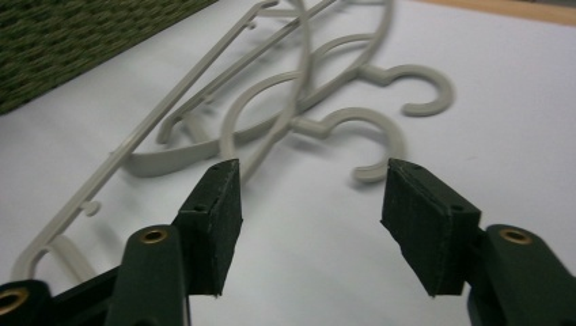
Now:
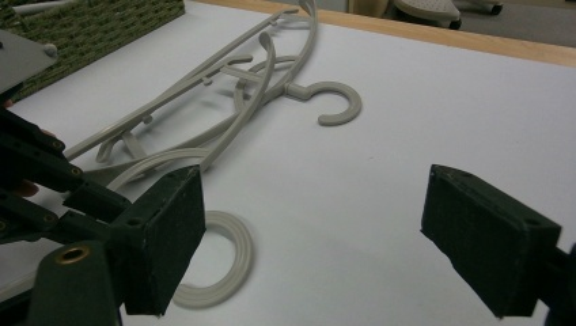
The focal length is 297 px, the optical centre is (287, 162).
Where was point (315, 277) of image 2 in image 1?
[411, 302]
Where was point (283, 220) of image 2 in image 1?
[366, 227]
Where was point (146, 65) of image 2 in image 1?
[204, 41]
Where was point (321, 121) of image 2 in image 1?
[405, 111]
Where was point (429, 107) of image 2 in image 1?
[543, 100]
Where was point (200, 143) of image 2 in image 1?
[266, 129]
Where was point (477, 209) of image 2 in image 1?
on the gripper
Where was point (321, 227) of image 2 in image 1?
hidden
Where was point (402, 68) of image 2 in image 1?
[502, 51]
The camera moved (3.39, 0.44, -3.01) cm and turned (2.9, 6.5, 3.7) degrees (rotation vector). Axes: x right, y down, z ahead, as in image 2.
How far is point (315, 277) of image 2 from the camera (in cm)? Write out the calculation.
Same point in image 1: (411, 302)
Lens distortion: small
Corrected for the turn = (411, 302) rotated by (-2.9, -6.5, -3.7) degrees = (384, 307)
Shift in x = 384 - 315 = 69 px
Pixels from centre = 384 - 287 = 97 px
Depth = (focal length * move right - pixels from centre * move ahead) / shift = (297 * 3.39 - 97 * (-3.01)) / 69 = (1006.83 - (-291.97)) / 69 = 1298.8 / 69 = 18.8 cm
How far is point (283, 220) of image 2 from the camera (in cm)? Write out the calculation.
Same point in image 1: (366, 227)
Lens distortion: small
Corrected for the turn = (366, 227) rotated by (-2.9, -6.5, -3.7) degrees = (336, 237)
Shift in x = 336 - 283 = 53 px
Pixels from centre = 336 - 287 = 49 px
Depth = (focal length * move right - pixels from centre * move ahead) / shift = (297 * 3.39 - 49 * (-3.01)) / 53 = (1006.83 - (-147.49)) / 53 = 1154.32 / 53 = 21.8 cm
